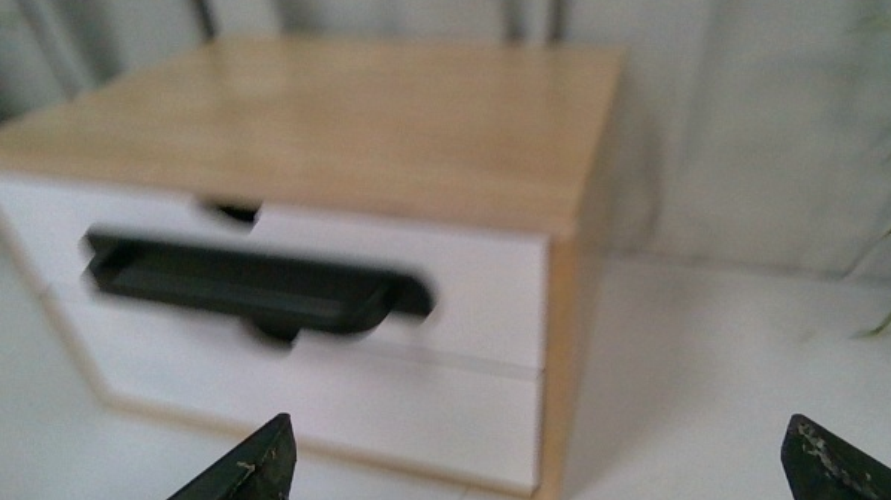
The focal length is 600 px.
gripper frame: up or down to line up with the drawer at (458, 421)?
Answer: Down.
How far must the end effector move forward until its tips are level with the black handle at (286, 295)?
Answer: About 166 mm.
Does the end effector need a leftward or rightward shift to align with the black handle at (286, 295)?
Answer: Left.
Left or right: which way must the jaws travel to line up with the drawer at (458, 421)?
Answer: Left.
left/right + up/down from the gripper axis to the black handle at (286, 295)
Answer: Left 98 mm, then down 70 mm.
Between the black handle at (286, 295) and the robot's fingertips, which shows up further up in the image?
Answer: The black handle at (286, 295).
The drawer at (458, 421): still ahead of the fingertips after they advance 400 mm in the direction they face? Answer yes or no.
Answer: No.
